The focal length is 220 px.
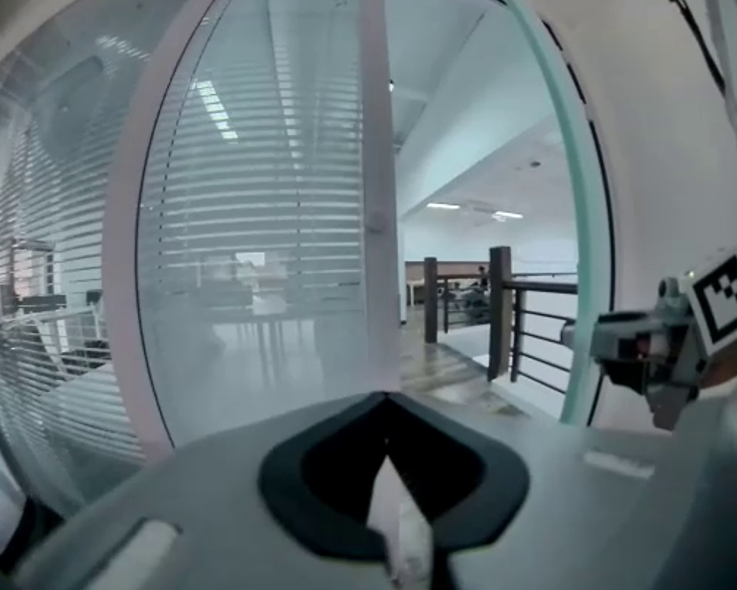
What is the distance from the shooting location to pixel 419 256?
3.834 metres

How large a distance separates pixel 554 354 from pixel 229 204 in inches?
70.44

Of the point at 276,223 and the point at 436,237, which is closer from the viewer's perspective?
the point at 276,223

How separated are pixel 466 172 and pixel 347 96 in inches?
80.40

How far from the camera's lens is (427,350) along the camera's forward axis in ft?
8.253

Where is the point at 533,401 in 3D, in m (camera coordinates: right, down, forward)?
(1.081, 0.717, 1.184)

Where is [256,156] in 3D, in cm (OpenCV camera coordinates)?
(-16.6, -20.2, 27.0)

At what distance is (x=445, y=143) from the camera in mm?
2070

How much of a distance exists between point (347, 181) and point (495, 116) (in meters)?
1.995

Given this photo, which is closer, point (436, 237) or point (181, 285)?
point (181, 285)

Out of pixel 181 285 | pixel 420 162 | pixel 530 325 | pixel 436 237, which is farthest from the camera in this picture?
pixel 436 237

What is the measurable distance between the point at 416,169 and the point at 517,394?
9.452 feet

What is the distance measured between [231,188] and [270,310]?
18.5cm

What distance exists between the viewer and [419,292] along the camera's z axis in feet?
13.201

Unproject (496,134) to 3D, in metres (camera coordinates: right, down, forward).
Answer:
(1.051, -1.307, 1.391)

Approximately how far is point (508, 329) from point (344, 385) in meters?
1.657

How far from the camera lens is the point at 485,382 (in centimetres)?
163.4

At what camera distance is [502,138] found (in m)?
1.355

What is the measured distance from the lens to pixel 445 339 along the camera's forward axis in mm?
2737

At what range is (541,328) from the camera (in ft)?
4.249

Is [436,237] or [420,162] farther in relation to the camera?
[436,237]

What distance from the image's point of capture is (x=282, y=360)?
0.308 metres

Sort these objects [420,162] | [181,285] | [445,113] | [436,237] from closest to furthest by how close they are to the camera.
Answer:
[181,285] < [445,113] < [420,162] < [436,237]
